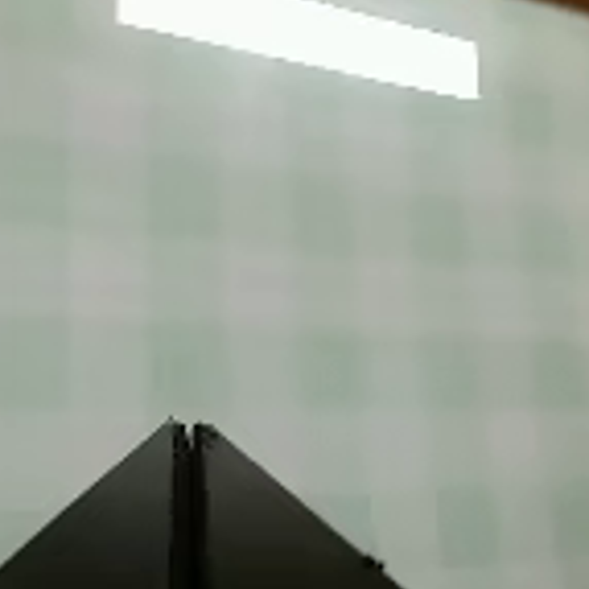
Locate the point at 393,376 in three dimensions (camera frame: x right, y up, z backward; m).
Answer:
(0.048, -0.041, -0.494)

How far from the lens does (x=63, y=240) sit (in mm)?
415

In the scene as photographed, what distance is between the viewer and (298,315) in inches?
18.61

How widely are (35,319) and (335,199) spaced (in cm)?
17.0

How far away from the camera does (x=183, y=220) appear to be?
17.72 inches

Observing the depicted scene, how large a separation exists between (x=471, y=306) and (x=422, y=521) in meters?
0.12

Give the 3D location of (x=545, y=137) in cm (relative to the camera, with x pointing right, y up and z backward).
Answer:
(14.4, 9.0, -58.8)

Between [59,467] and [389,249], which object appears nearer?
[59,467]

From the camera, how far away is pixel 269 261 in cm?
47.1

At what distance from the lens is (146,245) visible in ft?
1.44

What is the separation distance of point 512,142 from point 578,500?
0.20 meters

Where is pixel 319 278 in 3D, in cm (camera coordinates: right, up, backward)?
(1.2, 0.8, -48.4)

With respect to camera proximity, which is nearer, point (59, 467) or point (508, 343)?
point (59, 467)

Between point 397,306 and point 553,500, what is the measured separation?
0.13m

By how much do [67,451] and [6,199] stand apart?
0.352ft

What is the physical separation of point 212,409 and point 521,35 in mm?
302

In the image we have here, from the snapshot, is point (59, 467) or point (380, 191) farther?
point (380, 191)

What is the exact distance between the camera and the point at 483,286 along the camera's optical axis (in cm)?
53.9

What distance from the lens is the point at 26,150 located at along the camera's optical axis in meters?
0.41

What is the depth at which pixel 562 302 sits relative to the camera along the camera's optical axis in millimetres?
567

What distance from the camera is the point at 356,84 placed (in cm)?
51.5
